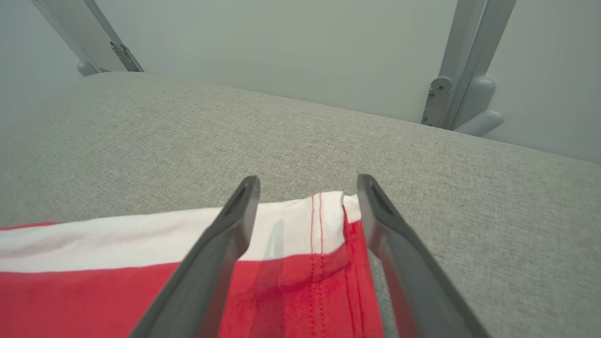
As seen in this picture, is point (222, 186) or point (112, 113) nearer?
point (222, 186)

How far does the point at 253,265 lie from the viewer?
0.448 feet

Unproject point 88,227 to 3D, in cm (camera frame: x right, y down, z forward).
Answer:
(-14.6, 4.0, 16.8)

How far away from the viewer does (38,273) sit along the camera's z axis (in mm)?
150

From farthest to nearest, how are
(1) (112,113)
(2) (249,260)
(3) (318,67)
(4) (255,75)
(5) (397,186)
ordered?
(4) (255,75) > (3) (318,67) > (1) (112,113) > (5) (397,186) > (2) (249,260)

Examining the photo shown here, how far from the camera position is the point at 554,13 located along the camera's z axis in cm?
28.5

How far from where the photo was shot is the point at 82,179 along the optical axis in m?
0.220

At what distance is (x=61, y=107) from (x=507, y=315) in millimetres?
502

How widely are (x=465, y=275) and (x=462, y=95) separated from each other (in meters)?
0.385

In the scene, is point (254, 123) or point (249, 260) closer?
point (249, 260)

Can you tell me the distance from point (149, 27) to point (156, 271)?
0.731 metres

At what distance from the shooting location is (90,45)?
689 mm

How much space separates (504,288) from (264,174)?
151 mm

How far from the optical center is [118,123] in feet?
0.886

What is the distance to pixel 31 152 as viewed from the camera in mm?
271

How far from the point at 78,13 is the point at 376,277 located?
961 millimetres

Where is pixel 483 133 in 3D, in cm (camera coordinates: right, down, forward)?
(31.8, -6.2, 42.9)

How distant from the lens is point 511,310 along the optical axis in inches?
4.37

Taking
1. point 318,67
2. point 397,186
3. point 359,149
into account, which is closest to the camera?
point 397,186

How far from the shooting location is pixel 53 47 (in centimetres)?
61.6

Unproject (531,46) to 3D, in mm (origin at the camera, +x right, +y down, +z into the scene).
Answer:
(312, -165, 321)

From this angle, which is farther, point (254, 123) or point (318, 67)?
point (318, 67)

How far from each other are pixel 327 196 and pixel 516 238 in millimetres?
103
